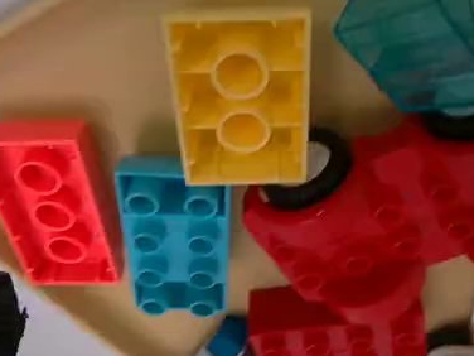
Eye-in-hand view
Prompt: Sweeping your eyes left to right across the picture, which one do you see second, the light blue block at (177, 239) or the yellow block at (290, 99)?
(A) the yellow block
(B) the light blue block
Response: A

Prompt: If the gripper were lined up over the yellow block at (290, 99) but meant to reach the light blue block at (177, 239), which way should it shift in the image, left or right?
(A) right
(B) left
Response: B

